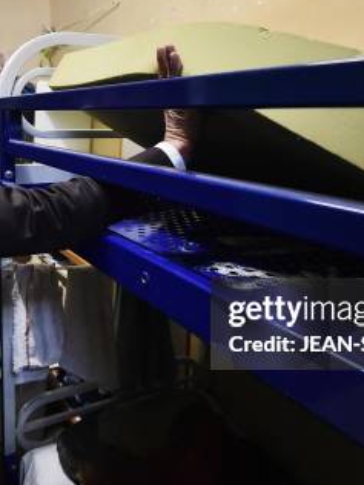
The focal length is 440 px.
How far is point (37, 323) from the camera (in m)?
1.206
